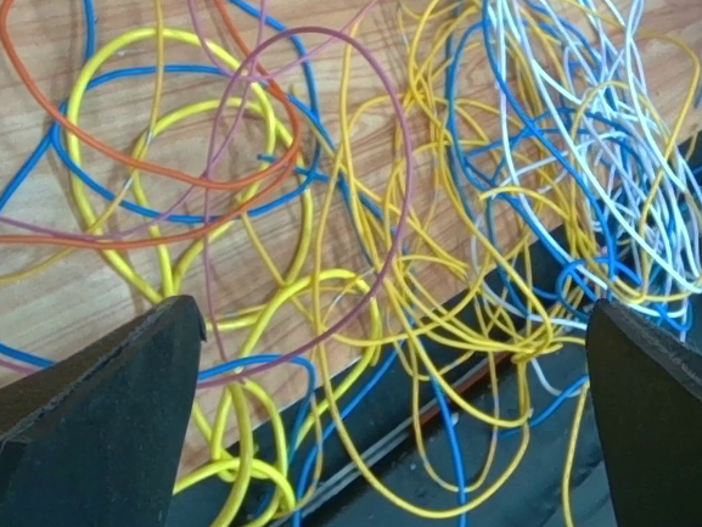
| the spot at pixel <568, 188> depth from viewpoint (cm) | 34 |
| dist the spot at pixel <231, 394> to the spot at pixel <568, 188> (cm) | 18 |
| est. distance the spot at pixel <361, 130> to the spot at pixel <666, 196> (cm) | 13 |
